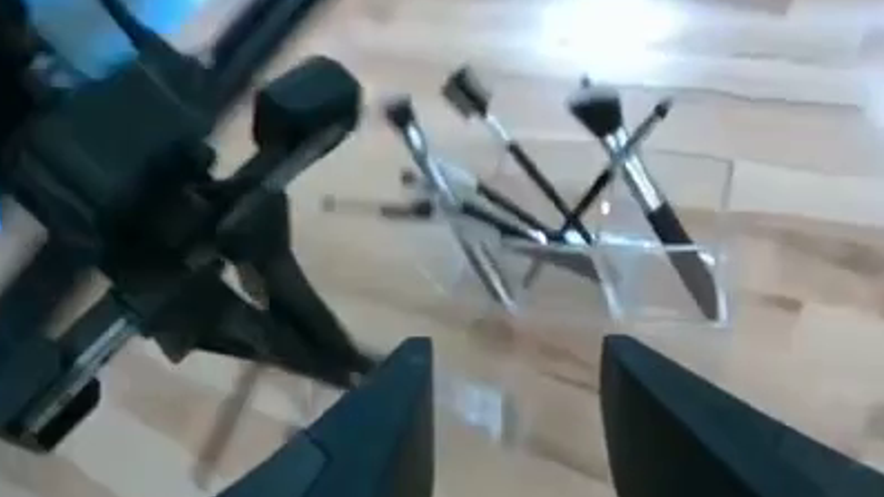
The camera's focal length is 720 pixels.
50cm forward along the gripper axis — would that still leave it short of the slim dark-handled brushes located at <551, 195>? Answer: no
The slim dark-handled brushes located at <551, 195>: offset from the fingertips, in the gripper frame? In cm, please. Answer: right by 4.6cm, down by 7.5cm, forward by 35.4cm
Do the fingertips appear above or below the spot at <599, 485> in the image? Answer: above
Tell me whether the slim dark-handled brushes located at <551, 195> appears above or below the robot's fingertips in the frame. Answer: above
